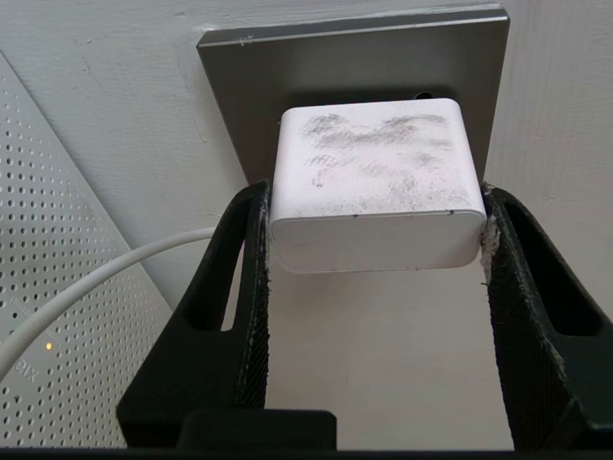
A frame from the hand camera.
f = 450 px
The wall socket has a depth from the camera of 0.128 meters.
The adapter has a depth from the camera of 0.120 meters.
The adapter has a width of 0.055 meters.
